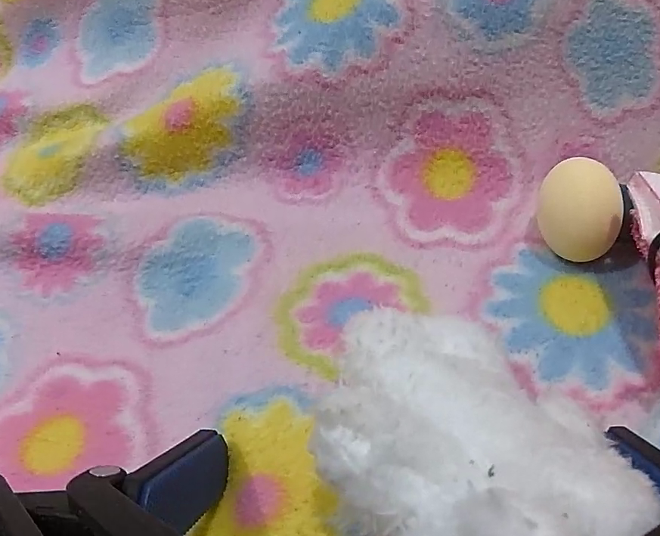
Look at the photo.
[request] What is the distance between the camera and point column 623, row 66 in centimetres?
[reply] 20.8 centimeters
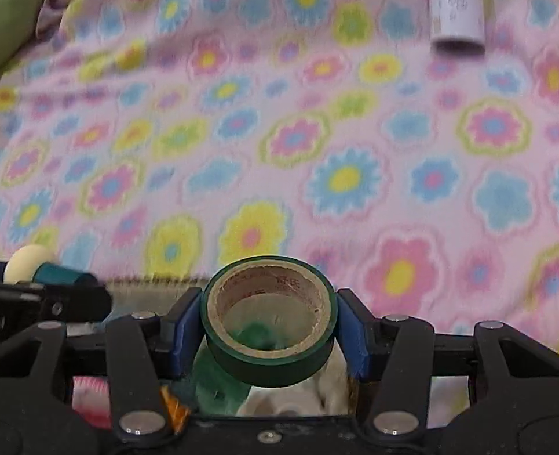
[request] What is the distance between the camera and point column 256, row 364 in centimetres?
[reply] 11.5 centimeters
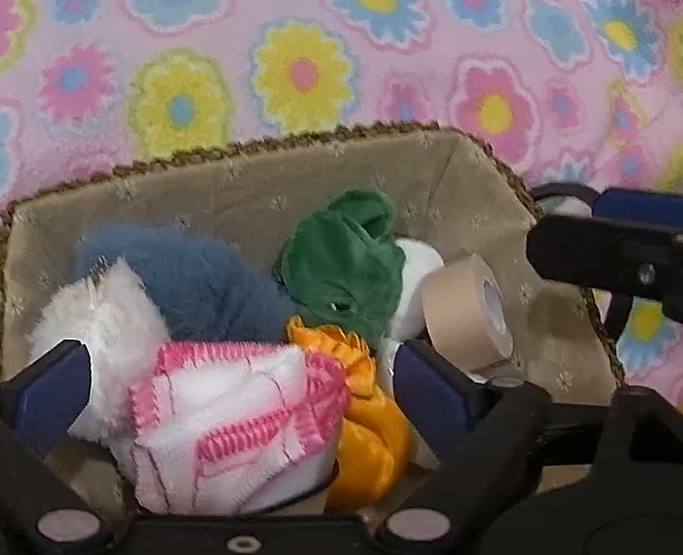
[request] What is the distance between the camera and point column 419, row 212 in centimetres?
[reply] 30.4 centimeters
